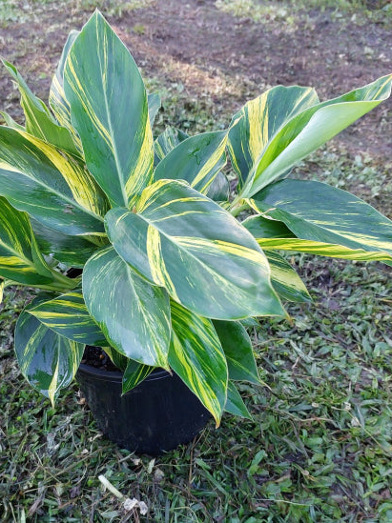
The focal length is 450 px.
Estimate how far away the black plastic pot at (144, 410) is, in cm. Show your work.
Edge pixels: (88, 407), (211, 416)
Actual span ≈ 27.4 cm
Span in pixels = √((211 − 88)² + (416 − 407)²) = 123 px
Distance from the camera = focal length × actual span ÷ span in pixels = 450 × 27.4 ÷ 123 = 100.2 cm
